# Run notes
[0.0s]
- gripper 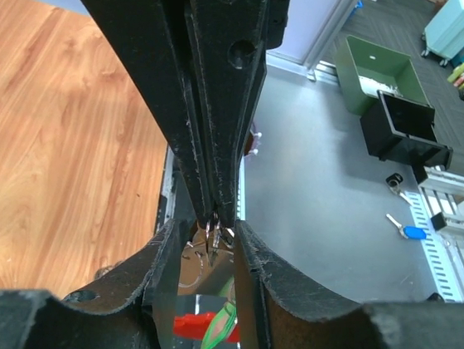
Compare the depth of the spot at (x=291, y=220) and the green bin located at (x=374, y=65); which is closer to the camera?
The spot at (x=291, y=220)
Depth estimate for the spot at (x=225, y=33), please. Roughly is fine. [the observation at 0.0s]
4 in
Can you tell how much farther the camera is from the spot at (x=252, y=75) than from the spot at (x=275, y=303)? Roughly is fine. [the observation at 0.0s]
2 in
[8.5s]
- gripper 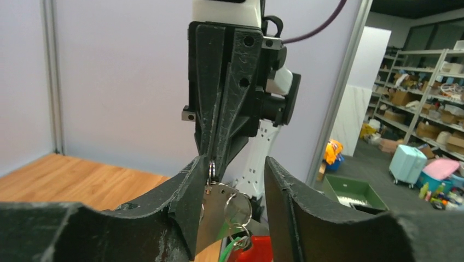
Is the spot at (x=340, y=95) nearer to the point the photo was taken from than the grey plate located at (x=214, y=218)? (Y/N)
N
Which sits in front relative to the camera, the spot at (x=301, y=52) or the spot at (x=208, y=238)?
The spot at (x=208, y=238)
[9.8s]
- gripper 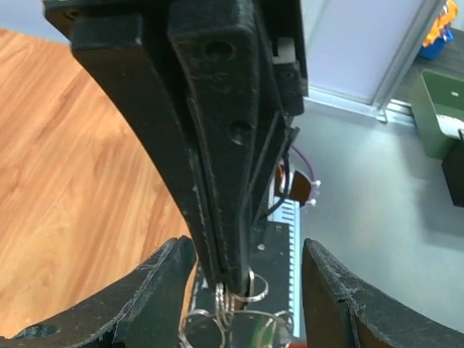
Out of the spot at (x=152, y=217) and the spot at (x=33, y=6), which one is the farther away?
The spot at (x=33, y=6)
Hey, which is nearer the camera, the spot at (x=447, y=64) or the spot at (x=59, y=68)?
The spot at (x=59, y=68)
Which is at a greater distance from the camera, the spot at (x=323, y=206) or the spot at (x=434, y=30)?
The spot at (x=434, y=30)
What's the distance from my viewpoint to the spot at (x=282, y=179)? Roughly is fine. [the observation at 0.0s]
25 in
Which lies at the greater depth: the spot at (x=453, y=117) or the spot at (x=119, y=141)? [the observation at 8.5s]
The spot at (x=453, y=117)
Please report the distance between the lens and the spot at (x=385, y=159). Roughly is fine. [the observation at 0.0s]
29 in
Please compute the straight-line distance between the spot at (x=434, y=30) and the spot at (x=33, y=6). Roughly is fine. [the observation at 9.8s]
109 in
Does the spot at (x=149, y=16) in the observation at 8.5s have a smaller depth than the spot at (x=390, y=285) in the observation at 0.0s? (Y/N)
N
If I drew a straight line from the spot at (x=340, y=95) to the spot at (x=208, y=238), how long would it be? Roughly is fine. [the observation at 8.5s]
30 in
